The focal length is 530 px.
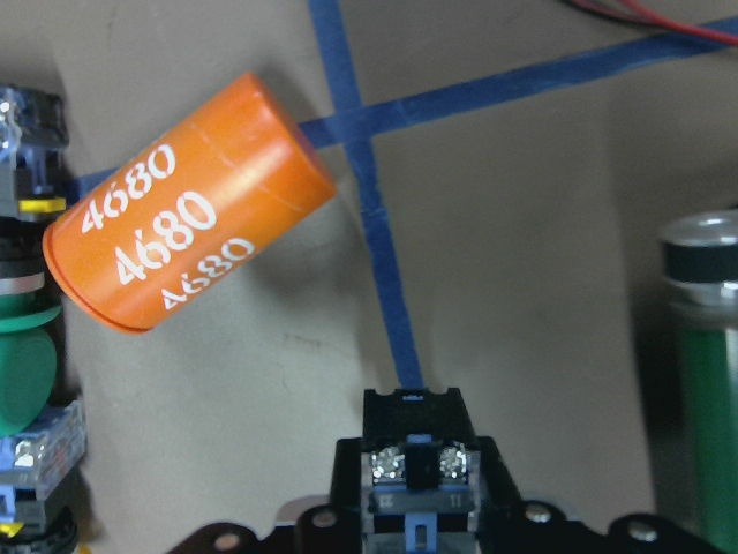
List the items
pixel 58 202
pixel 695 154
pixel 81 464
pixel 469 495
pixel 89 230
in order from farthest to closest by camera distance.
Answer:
pixel 81 464, pixel 695 154, pixel 58 202, pixel 89 230, pixel 469 495

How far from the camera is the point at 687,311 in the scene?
0.151 meters

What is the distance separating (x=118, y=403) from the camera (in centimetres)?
21.8

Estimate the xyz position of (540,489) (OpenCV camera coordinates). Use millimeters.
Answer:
(75, 95, 240)

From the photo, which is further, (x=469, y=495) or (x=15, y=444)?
(x=15, y=444)

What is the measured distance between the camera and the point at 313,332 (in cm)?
21.4

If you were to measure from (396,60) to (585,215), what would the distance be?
9.2 cm

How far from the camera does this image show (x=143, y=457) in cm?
22.6

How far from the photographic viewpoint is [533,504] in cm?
11.4

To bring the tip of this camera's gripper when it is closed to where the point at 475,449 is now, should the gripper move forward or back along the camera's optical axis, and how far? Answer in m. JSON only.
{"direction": "back", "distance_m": 0.025}

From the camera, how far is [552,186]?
202mm

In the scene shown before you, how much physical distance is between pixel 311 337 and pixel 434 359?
51 mm

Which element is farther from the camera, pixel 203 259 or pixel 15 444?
pixel 15 444

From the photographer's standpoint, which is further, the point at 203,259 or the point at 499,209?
the point at 499,209

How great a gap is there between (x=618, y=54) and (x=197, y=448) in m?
0.224

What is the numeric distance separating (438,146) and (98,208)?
11.5cm

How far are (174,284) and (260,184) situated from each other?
0.042m

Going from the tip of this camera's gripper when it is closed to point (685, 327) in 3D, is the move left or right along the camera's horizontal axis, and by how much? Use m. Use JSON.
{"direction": "right", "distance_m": 0.078}

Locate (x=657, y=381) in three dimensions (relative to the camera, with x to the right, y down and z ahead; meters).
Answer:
(0.121, 0.043, 0.226)

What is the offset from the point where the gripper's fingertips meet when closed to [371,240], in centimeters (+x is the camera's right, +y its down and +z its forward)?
(-1.3, -7.2, 4.5)

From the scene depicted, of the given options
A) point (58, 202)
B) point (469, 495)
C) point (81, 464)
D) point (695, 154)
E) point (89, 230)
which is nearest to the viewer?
point (469, 495)

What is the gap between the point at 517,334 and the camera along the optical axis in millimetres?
218

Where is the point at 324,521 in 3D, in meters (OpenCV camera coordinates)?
(-0.010, 0.051, 0.112)

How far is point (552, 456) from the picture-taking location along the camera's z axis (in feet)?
0.772

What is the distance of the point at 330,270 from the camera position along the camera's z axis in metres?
0.207

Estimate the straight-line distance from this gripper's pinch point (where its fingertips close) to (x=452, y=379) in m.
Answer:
0.068

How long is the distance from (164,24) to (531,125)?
133mm
